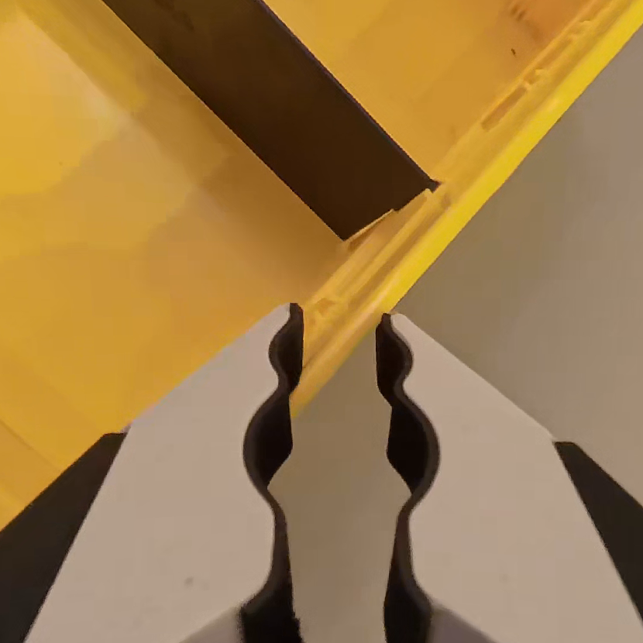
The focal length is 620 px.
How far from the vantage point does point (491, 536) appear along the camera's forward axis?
0.246ft

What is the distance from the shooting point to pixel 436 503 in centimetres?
8.0

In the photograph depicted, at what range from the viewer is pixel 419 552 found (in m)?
0.07

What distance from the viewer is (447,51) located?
0.26m

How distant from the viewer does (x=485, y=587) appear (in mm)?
68

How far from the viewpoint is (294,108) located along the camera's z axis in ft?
0.64
